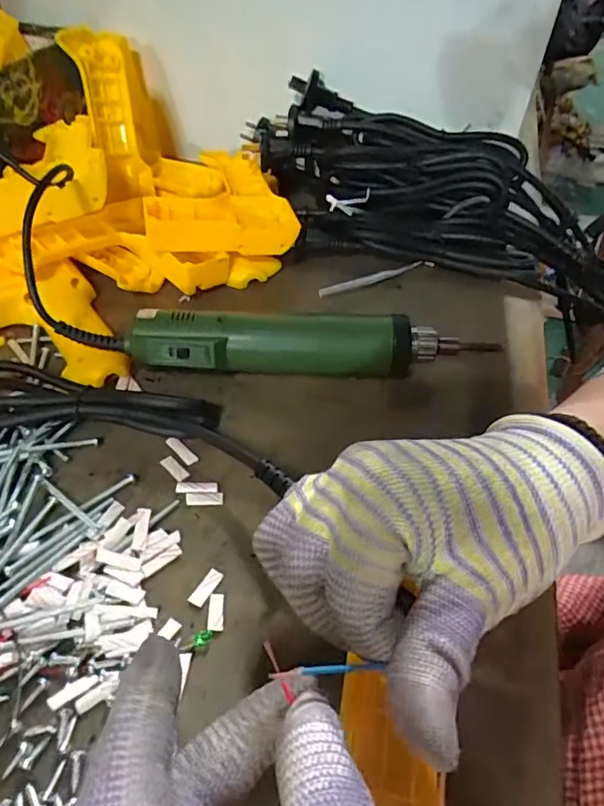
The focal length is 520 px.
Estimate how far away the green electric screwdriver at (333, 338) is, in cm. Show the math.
Opposite edges: (123, 340), (500, 350)
Real span parallel to the image plane ≈ 25.2 cm
Apparent span = sqrt((500 - 123)^2 + (350 - 340)^2) = 377 px
Depth = focal length * real span / apparent span = 520 * 25.2 / 377 = 34.8 cm
